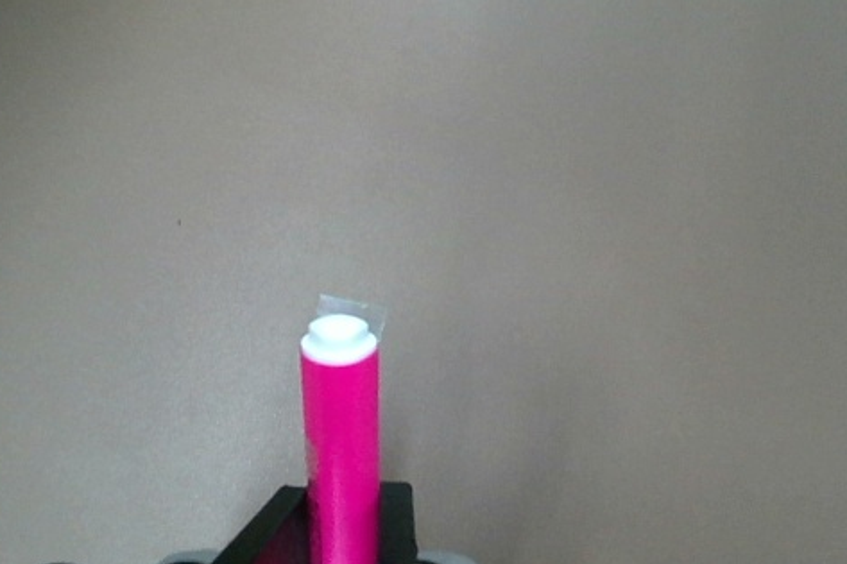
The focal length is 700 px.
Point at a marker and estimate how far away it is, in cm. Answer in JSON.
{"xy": [341, 434], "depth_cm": 13.3}
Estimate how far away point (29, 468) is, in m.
0.267
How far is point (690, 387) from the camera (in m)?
0.295
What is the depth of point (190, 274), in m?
0.296
